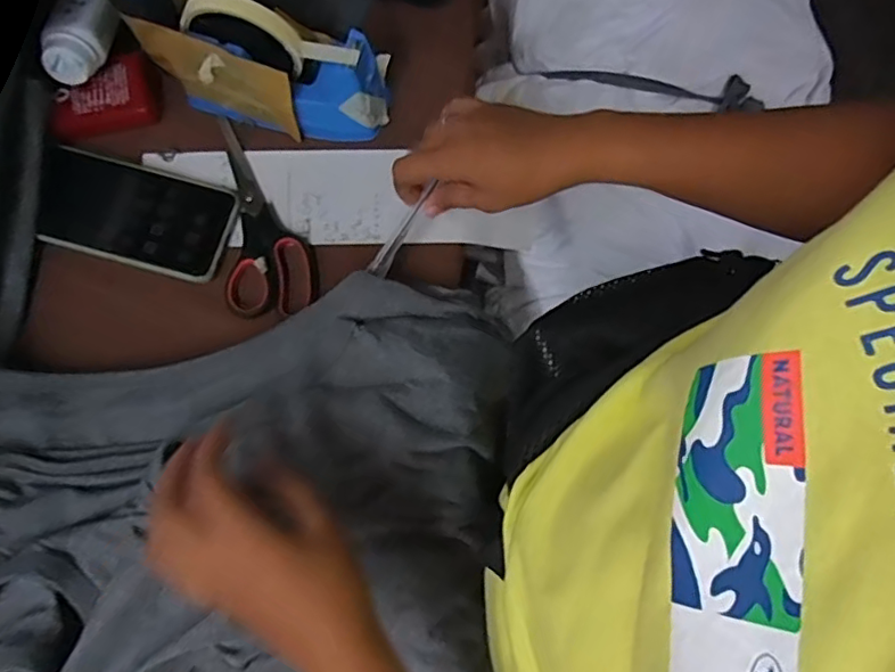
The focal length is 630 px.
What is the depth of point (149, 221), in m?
0.49
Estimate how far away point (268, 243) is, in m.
0.49
